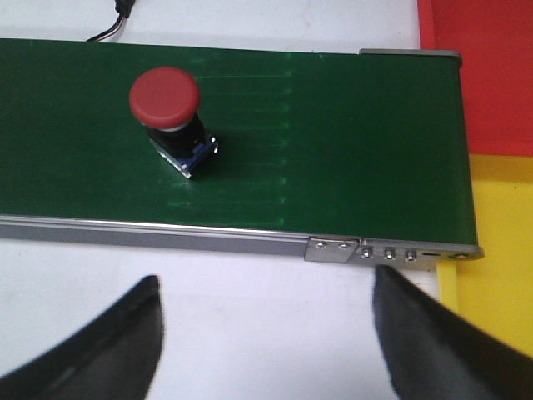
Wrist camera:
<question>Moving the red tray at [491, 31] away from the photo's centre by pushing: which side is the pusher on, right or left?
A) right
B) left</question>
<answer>B) left</answer>
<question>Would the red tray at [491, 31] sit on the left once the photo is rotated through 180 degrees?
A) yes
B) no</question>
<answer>A) yes</answer>
